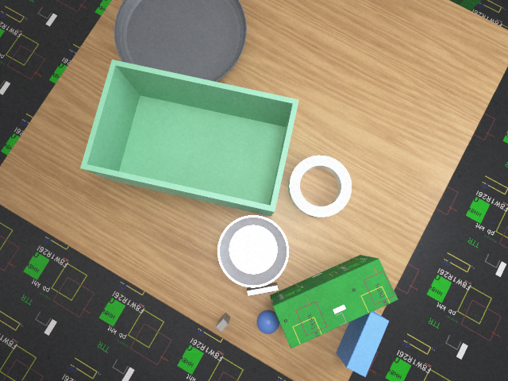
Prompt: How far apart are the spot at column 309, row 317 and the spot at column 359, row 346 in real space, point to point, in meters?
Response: 0.10

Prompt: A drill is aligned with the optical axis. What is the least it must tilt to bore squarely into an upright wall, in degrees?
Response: 83

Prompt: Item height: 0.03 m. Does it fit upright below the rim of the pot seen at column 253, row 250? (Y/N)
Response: Y.

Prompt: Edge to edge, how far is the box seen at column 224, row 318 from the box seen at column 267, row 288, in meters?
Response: 0.05

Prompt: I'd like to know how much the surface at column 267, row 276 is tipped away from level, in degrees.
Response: 79

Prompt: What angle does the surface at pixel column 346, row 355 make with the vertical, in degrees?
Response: 0

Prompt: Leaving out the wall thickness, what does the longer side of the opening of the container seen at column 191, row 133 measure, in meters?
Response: 0.29

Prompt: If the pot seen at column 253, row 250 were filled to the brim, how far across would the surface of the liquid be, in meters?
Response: 0.11

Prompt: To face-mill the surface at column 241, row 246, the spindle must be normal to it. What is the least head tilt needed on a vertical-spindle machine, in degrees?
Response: 0

